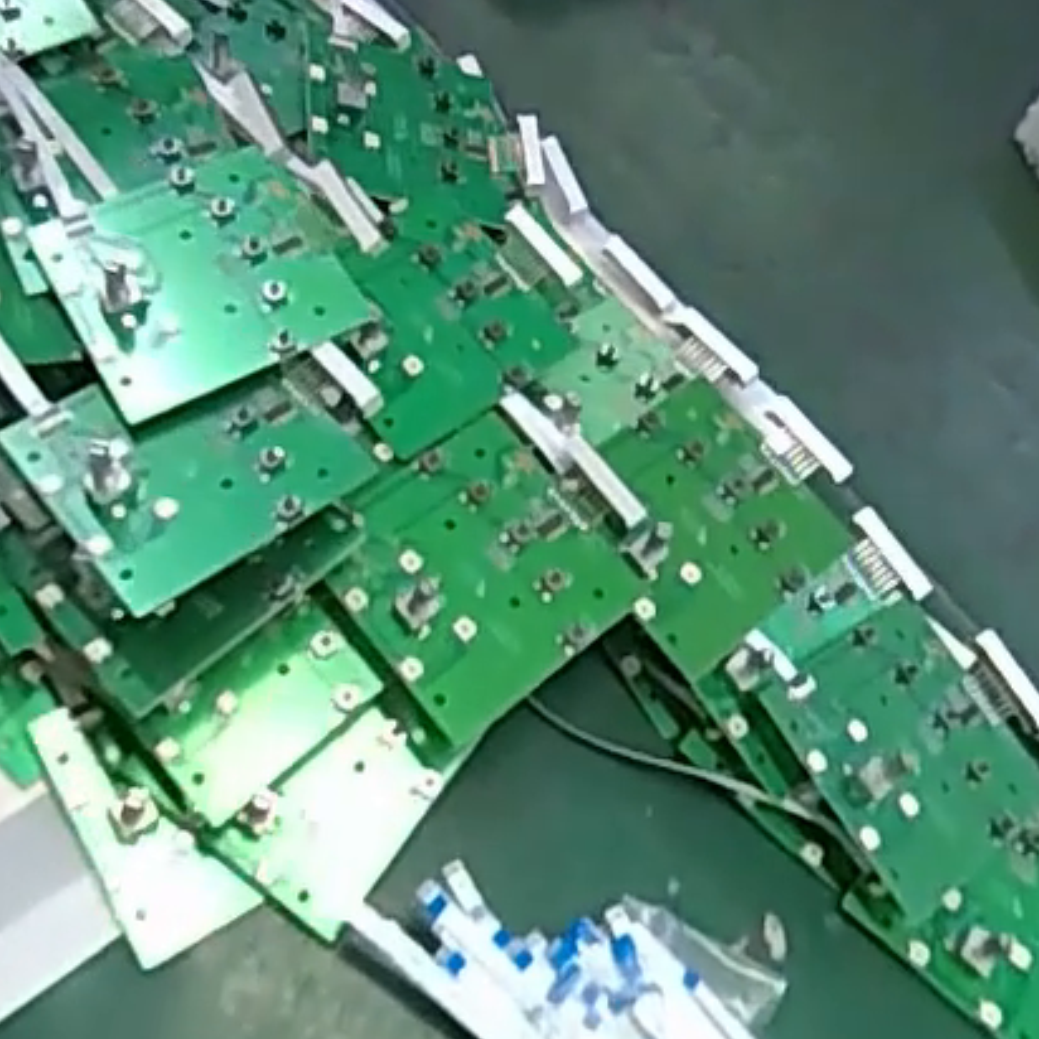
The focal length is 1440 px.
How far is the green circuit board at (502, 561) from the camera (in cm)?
42.5
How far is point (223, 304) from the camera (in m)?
0.43
